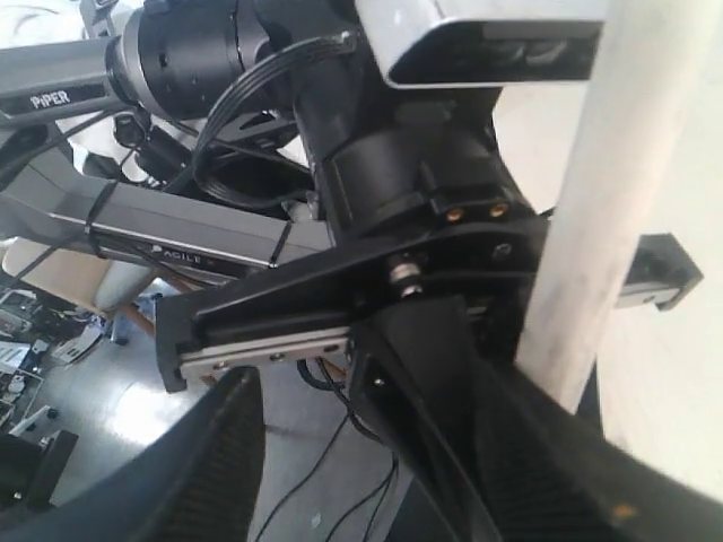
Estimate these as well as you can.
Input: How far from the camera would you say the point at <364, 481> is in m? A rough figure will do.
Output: The point at <364, 481> has a depth from the camera of 1.6 m.
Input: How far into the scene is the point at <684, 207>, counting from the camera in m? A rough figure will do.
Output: The point at <684, 207> lies at roughly 0.4 m from the camera.
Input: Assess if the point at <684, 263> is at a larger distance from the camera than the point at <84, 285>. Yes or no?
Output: no
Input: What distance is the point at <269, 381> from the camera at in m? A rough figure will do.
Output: From the look of it, the point at <269, 381> is 2.2 m from the camera.
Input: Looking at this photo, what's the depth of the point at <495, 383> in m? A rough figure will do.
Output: In camera coordinates, the point at <495, 383> has a depth of 0.1 m.
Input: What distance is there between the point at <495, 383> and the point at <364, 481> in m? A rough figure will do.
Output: The point at <495, 383> and the point at <364, 481> sit about 1.6 m from each other.
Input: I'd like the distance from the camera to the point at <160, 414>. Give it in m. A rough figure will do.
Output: In this image, the depth of the point at <160, 414> is roughly 2.7 m.
